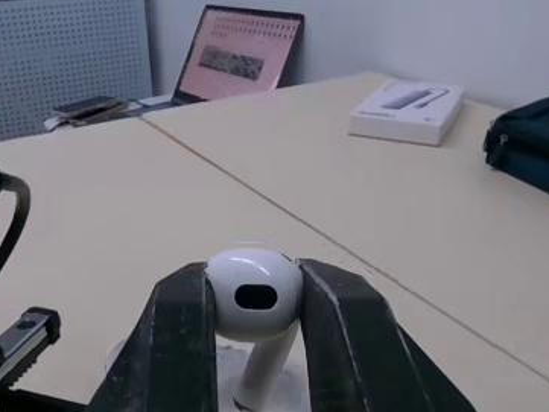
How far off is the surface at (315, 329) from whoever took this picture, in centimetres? 8.6
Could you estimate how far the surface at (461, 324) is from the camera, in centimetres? 37.5
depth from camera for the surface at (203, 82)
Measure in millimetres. 1266
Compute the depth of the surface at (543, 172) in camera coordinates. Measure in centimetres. 55.4
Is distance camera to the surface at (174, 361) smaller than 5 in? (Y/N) Y
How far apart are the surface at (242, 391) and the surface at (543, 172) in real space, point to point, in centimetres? 50.5
